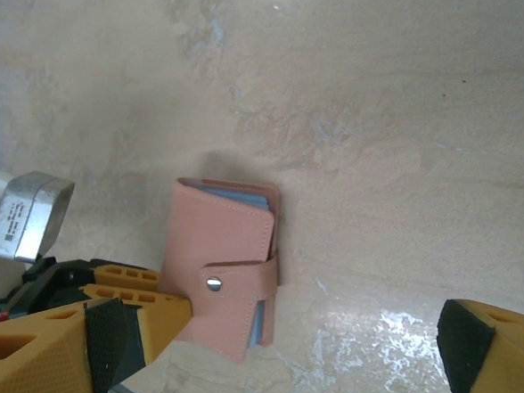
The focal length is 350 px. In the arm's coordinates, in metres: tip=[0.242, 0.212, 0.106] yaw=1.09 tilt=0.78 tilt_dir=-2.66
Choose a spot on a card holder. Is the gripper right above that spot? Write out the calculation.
Card holder: at (225, 262)
Going straight down, the gripper lands at: (405, 252)
Gap right in the picture ≈ -0.099 m
Gap up in the picture ≈ -0.016 m
Picture right, in the arm's axes = (cos(yaw), sin(yaw)) = (cos(1.09), sin(1.09)) = (0.462, 0.887)
Picture up, in the arm's axes = (-sin(yaw), cos(yaw)) = (-0.887, 0.462)
Move = gap right × picture right + gap up × picture up = -0.099 × (0.462, 0.887) + (-0.016) × (-0.887, 0.462) = (-0.032, -0.095) m
Goal = tip + move = (0.242, 0.212) + (-0.032, -0.095) = (0.210, 0.117) m
Length of the move = √((-0.032)² + (-0.095)²) = 0.100 m
Lined up (within 0.02 m)? 0.100 ≥ 0.02, so no
